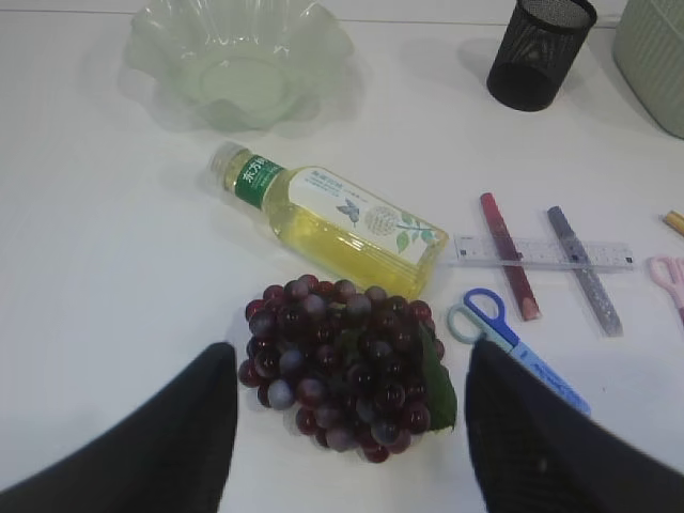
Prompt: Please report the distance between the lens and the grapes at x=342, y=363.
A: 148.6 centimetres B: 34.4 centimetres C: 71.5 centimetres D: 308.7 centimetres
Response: B: 34.4 centimetres

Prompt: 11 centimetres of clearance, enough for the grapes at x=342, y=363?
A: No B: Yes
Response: A: No

